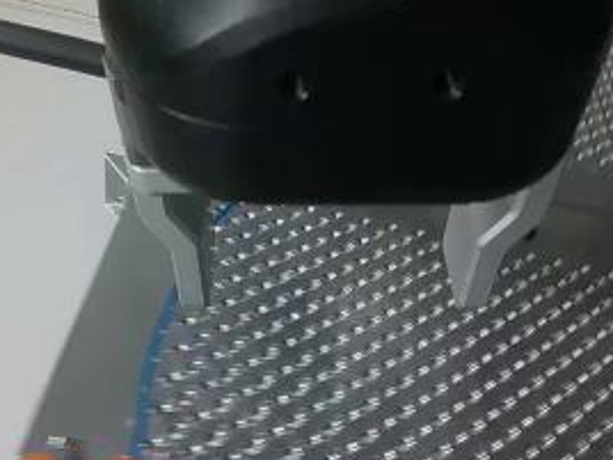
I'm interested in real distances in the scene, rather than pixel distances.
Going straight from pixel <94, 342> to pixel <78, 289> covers five centimetres.
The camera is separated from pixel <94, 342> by thirty-eight centimetres.
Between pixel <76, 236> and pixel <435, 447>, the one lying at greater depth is pixel <76, 236>.
